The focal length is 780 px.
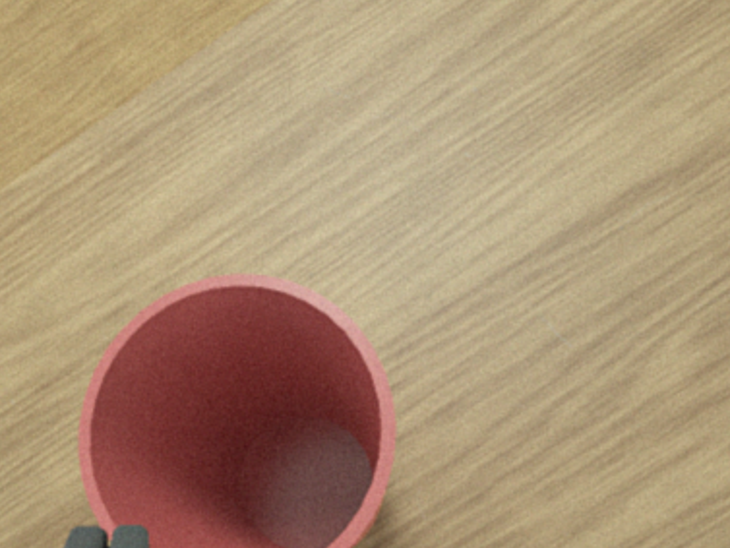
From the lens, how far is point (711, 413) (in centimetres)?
27.5

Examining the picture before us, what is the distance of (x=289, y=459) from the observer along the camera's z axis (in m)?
0.276

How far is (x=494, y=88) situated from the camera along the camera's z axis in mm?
327

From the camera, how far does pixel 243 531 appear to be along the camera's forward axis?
25.0 centimetres

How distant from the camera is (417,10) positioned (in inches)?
13.56

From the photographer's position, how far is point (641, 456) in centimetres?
27.2

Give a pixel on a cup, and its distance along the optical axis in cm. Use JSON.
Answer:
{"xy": [239, 434], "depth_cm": 26.6}
